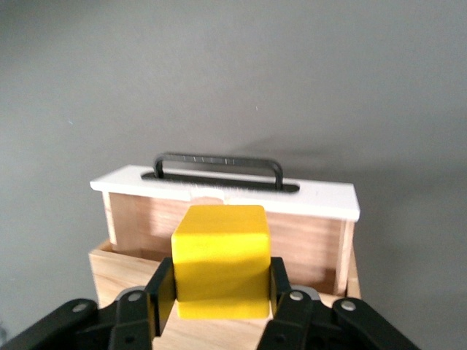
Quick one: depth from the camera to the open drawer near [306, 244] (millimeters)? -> roughly 366 millimeters
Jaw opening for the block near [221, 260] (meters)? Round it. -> roughly 0.05 meters
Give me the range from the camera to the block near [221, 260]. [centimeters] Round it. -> roughly 14 centimeters
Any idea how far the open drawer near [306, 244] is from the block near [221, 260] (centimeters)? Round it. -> roughly 25 centimeters
